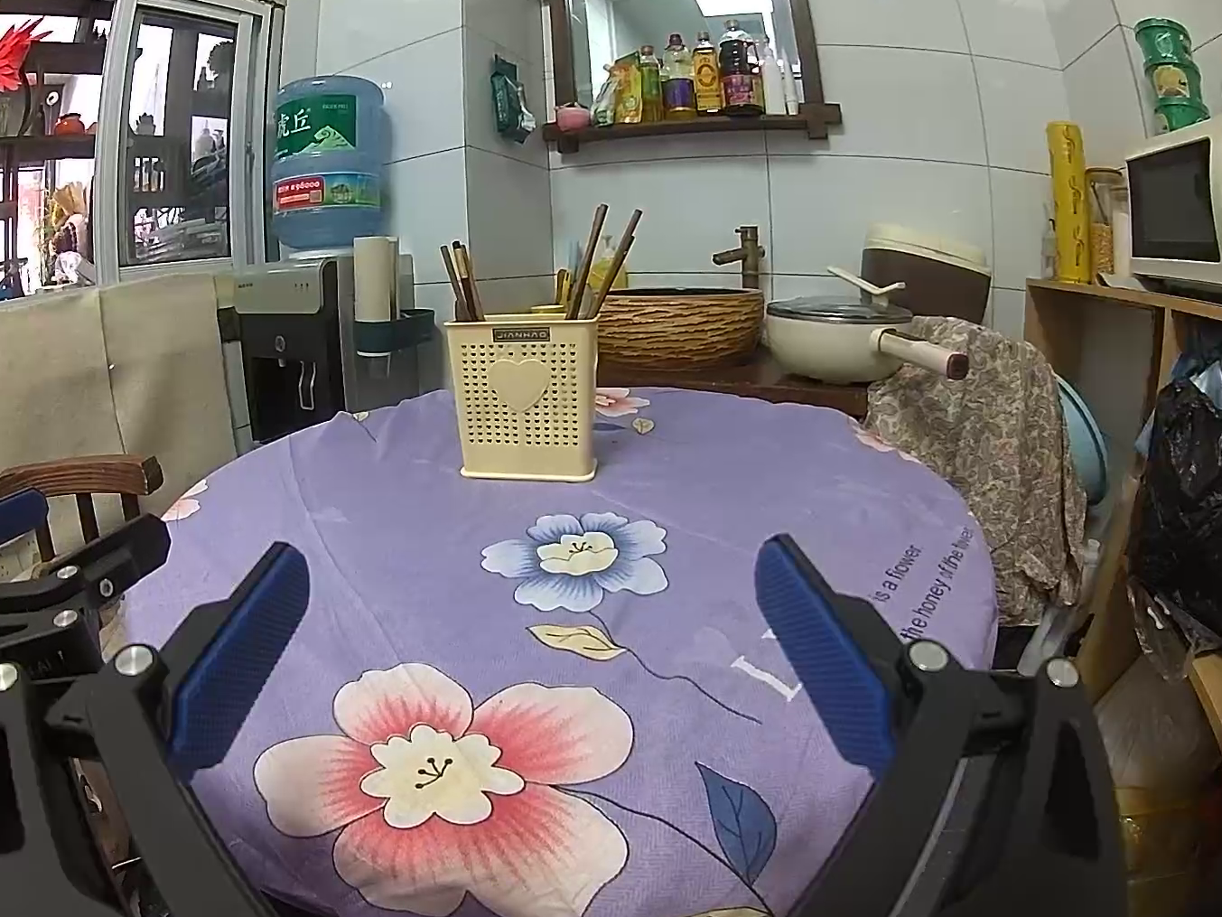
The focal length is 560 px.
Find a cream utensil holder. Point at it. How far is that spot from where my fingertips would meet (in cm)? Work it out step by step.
Where the fingertips would meet: at (538, 537), depth ≈ 12.9 cm
Cream utensil holder: at (522, 370), depth ≈ 51.0 cm
Forward = object depth - fingertip depth = 51.0 - 12.9 = 38.1 cm
Right of the fingertips ≈ -1.2 cm
Down from the fingertips ≈ -4.9 cm
Straight-line distance = √(forward² + right² + down²) = √(38.1² + (-1.2)² + (-4.9)²) = 38.4 cm
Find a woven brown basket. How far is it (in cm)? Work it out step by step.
Location: (652, 325)
Edge pixels: (681, 290), (681, 368)
Apparent size = 368 - 290 = 78 px
True size ≈ 14.3 cm
Depth = focal length · true size / apparent size = 560 · 14.3 / 78 = 102.7 cm
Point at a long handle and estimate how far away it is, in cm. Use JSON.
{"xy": [923, 354], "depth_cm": 63.8}
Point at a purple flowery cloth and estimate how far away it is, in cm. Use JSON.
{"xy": [532, 716], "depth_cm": 22.6}
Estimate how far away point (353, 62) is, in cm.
120.8
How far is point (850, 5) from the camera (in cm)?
97.7
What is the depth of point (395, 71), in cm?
115.4
